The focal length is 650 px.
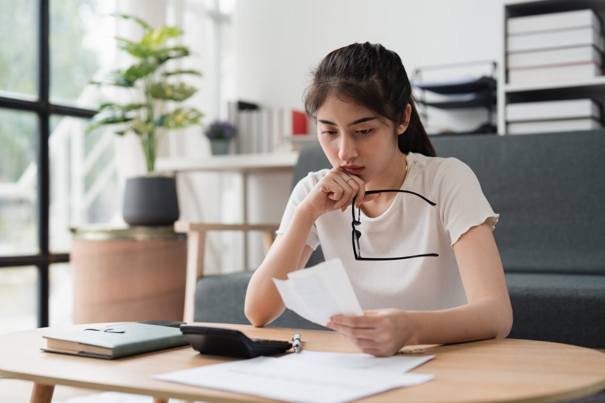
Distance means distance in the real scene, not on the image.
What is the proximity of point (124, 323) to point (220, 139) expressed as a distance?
2300 mm

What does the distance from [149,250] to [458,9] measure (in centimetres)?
183

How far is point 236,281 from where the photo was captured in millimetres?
2175

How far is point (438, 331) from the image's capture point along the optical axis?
2.96ft

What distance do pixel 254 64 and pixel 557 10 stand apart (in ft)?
5.49

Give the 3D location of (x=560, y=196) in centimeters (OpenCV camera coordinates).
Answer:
(88, -2, 221)

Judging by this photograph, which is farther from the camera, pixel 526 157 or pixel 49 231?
pixel 49 231

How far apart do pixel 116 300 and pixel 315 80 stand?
162 cm

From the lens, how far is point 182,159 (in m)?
3.13

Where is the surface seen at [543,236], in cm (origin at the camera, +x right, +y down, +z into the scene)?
(83, 12, 223)

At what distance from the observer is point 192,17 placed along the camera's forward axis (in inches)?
144

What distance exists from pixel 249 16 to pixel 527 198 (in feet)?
7.00

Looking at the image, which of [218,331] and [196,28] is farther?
[196,28]

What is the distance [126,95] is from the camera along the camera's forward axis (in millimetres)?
3154

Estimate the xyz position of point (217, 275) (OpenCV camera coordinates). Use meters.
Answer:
(-0.30, 0.26, 2.28)

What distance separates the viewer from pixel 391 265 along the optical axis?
1.28 m

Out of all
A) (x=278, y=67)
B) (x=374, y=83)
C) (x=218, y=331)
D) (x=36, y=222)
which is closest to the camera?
(x=218, y=331)

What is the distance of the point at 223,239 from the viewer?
12.5ft

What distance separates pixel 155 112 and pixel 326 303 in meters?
2.60

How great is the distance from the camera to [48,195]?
300 cm

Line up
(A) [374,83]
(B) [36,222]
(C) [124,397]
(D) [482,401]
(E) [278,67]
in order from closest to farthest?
(D) [482,401], (A) [374,83], (C) [124,397], (B) [36,222], (E) [278,67]

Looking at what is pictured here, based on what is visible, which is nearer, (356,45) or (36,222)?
(356,45)

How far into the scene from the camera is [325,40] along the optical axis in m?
3.50
